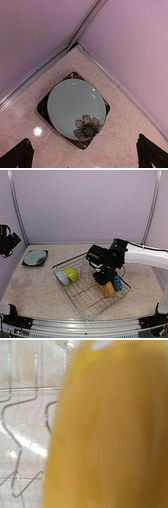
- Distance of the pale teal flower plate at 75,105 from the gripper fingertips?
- 28.9 cm
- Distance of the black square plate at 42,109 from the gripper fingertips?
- 25.6 cm
